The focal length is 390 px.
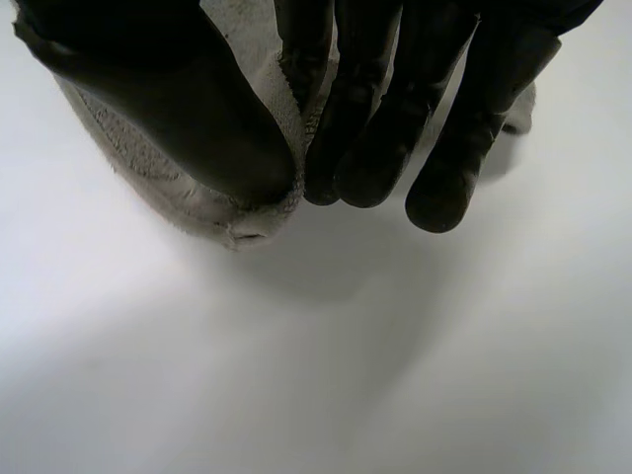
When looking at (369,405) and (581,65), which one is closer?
(369,405)

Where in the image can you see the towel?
[197,212]

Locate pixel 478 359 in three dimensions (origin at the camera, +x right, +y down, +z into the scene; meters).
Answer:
(0.081, 0.061, 0.188)

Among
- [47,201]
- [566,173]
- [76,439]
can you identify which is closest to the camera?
[76,439]

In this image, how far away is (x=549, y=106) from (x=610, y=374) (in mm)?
203

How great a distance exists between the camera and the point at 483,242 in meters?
0.222

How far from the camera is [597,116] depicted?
302 millimetres

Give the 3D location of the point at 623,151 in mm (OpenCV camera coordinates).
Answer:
(232, -61, 287)

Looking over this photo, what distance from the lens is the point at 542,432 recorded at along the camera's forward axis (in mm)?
176

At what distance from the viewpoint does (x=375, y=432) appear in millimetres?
167

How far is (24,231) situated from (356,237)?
6.51 inches

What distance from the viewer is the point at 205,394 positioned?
0.164 meters

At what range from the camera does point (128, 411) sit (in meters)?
0.157

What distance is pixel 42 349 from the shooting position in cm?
16.5

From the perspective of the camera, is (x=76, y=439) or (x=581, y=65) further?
(x=581, y=65)

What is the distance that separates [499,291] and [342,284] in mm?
86

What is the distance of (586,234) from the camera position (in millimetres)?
238

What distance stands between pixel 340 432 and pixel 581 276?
0.164 meters
